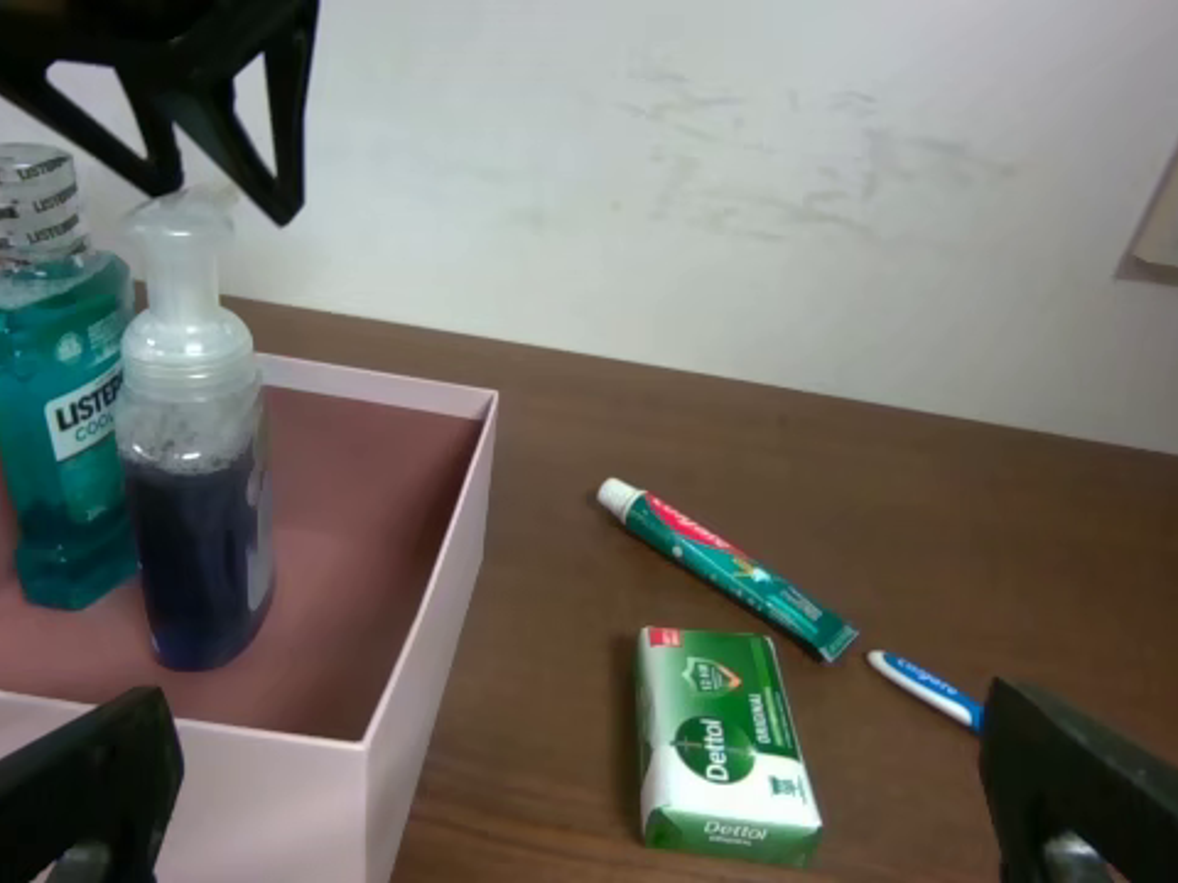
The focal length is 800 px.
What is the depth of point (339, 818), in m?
0.187
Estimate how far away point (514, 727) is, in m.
0.304
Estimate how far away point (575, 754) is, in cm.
29.8
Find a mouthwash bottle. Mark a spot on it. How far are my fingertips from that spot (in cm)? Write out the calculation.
Where the fingertips would meet: at (558, 731), depth ≈ 9.5 cm
Mouthwash bottle: at (40, 315), depth ≈ 26.6 cm
Forward = object depth - fingertip depth = 26.6 - 9.5 = 17.1 cm
Right of the fingertips ≈ -17.4 cm
Down from the fingertips ≈ -7.7 cm
Total distance = sqrt(forward^2 + right^2 + down^2) = sqrt(17.1^2 + (-17.4)^2 + (-7.7)^2) = 25.6 cm
